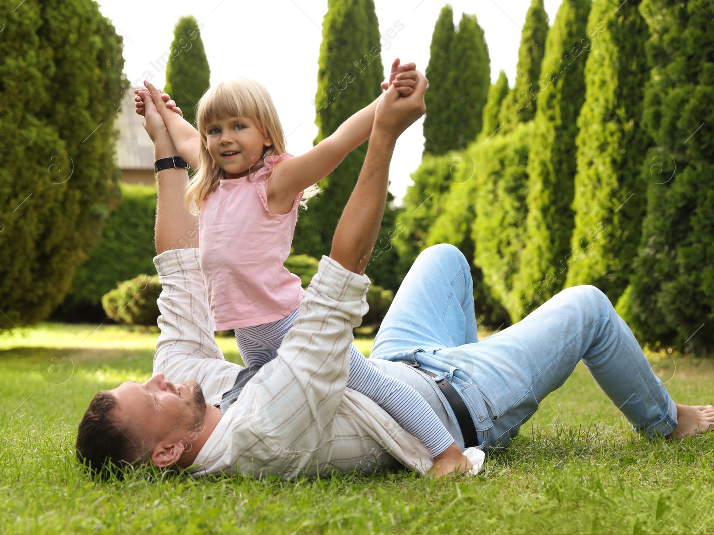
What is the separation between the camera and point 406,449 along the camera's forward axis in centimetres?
200

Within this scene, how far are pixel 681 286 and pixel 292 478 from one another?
545 centimetres

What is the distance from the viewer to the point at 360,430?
2.00 meters

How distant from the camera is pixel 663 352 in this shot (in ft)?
23.2

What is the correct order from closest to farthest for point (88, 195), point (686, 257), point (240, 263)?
point (240, 263) < point (686, 257) < point (88, 195)

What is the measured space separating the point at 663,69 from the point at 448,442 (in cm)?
581

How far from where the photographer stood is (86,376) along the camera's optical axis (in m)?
5.83

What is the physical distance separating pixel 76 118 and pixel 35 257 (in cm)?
170

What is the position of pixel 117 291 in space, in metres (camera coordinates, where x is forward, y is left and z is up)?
(11.07, 4.06, -0.40)

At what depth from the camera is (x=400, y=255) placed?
1257 cm

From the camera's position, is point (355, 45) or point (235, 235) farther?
point (355, 45)

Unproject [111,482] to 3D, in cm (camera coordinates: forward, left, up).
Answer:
(190, 71, -62)

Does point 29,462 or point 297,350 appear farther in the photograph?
point 29,462

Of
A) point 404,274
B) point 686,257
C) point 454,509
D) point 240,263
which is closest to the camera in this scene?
point 454,509

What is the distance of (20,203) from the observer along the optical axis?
23.4 feet

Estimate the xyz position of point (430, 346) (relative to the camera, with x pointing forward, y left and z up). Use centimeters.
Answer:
(246, -28, -30)

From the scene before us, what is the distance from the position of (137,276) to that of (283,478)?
37.0 feet

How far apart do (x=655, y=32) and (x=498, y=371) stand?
5905mm

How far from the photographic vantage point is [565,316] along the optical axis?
2228 millimetres

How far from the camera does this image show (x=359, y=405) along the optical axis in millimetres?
1963

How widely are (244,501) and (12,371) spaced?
562cm

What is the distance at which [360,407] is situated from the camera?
196 cm
